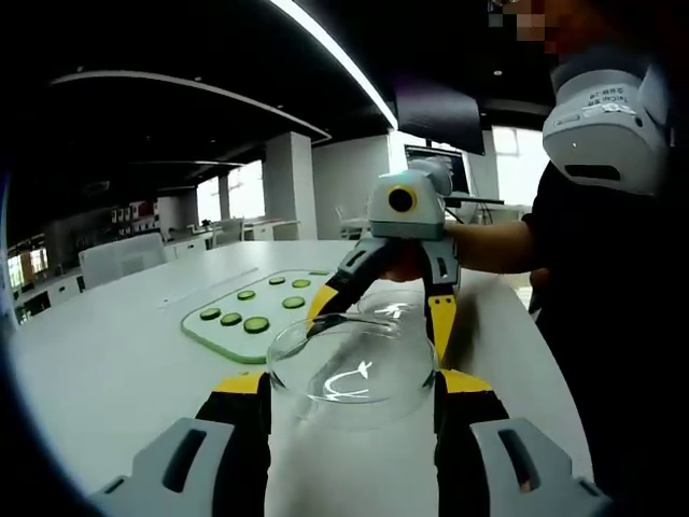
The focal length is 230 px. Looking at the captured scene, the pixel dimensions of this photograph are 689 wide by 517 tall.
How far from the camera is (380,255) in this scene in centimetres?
22.5

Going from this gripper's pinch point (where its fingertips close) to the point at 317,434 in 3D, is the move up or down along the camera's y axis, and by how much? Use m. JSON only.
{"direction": "down", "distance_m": 0.060}

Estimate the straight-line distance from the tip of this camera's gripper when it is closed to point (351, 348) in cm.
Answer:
3.7

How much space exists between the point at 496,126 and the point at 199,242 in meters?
5.563

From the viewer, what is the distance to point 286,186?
4317 millimetres

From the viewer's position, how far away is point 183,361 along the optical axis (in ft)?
0.576

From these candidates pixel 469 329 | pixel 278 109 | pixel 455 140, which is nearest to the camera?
pixel 469 329

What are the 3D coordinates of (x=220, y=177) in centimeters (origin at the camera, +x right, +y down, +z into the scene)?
(-384.9, -248.4, 551.5)

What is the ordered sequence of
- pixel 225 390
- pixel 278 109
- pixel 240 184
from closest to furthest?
pixel 225 390 → pixel 278 109 → pixel 240 184

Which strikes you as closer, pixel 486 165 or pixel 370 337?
pixel 370 337

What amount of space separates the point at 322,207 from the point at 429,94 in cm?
459.7

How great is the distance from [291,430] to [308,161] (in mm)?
5116

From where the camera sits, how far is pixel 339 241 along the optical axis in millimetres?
910

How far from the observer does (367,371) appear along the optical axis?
0.457ft

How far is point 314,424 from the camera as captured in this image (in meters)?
0.122

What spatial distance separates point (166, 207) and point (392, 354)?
728.6 cm

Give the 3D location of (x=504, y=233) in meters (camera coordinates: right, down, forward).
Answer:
(0.236, -0.045, 0.294)

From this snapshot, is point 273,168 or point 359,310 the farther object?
point 273,168

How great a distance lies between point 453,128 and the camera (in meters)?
0.866

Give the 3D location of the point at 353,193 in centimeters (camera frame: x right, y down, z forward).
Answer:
(3.8, -152.6, 489.4)

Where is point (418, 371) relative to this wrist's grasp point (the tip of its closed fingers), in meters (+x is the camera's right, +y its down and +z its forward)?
(0.044, 0.017, 0.002)

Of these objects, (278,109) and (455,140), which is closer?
(455,140)

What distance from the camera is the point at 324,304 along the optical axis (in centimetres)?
19.0

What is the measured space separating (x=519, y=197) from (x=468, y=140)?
397.6cm

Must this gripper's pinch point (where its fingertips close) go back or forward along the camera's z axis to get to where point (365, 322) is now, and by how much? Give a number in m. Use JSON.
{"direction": "forward", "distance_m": 0.051}

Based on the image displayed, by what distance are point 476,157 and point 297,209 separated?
151.17 inches

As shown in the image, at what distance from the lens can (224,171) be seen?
212.96 inches
